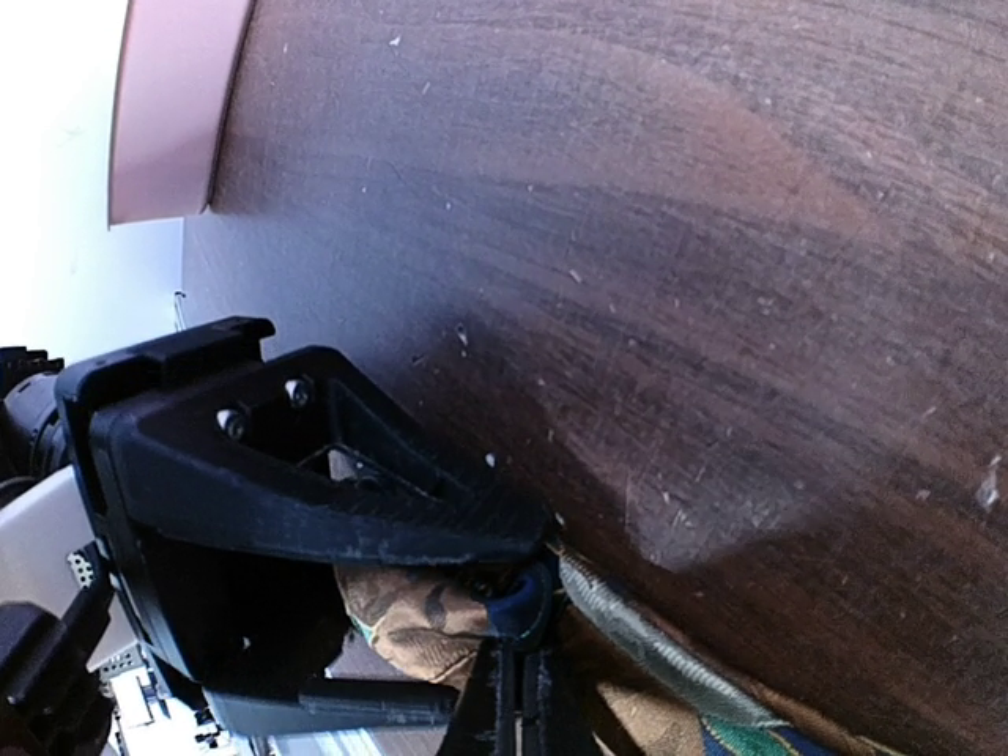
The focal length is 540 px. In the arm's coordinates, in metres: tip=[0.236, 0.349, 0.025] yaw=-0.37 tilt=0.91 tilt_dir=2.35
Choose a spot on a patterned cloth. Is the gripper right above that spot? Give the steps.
Patterned cloth: at (655, 696)
Where the gripper would land: (572, 634)
Gap right in the picture ≈ 0.024 m
Gap up in the picture ≈ -0.003 m
Picture right, in the arm's axes = (cos(yaw), sin(yaw)) = (cos(-0.37), sin(-0.37)) = (0.932, -0.362)
Picture up, in the arm's axes = (-sin(yaw), cos(yaw)) = (0.362, 0.932)
Move = gap right · picture right + gap up · picture up = 0.024 · (0.932, -0.362) + (-0.003) · (0.362, 0.932) = (0.021, -0.011) m
Target = tip + move = (0.236, 0.349) + (0.021, -0.011) = (0.257, 0.338) m
Length of the move = √(0.021² + (-0.011)²) = 0.024 m
Lined up (within 0.02 m)? 0.024 ≥ 0.02, so no
